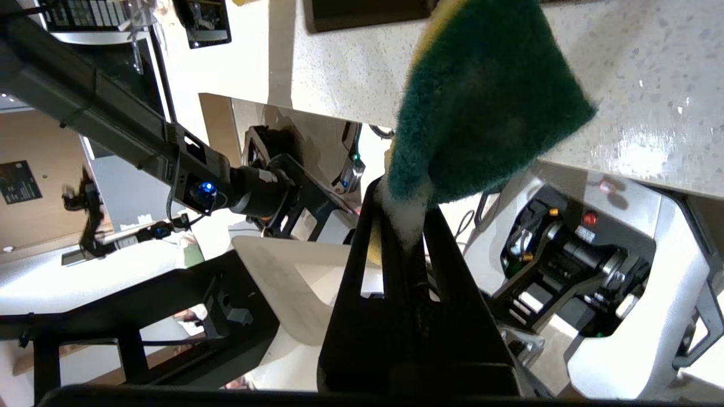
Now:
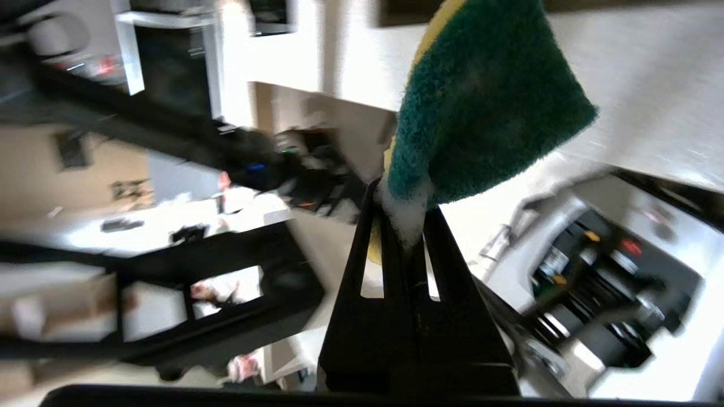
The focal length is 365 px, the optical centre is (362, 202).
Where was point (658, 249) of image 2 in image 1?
[613, 218]
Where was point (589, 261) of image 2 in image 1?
[552, 236]
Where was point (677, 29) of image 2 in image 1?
[591, 25]
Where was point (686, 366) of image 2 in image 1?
[649, 324]
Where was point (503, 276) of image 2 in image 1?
[474, 259]
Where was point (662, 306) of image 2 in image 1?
[625, 272]
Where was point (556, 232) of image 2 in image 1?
[520, 211]
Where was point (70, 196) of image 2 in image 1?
[23, 230]
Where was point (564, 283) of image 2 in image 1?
[531, 259]
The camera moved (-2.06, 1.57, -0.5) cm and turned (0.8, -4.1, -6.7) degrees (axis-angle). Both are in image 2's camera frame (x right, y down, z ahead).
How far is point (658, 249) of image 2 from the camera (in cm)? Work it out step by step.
In image 1: (613, 218)
Lens distortion: small
Corrected for the turn = (613, 218) rotated by (-0.8, 4.1, 6.7) degrees = (650, 256)
Disparity in x = 650 - 658 = -8 px, too small to triangulate
Depth by eye: about 75.0 cm
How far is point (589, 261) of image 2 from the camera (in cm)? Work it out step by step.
In image 1: (552, 236)
Lens distortion: small
Corrected for the turn = (552, 236) rotated by (-0.8, 4.1, 6.7) degrees = (581, 267)
Disparity in x = 581 - 589 = -8 px, too small to triangulate
Depth by eye: about 90.7 cm
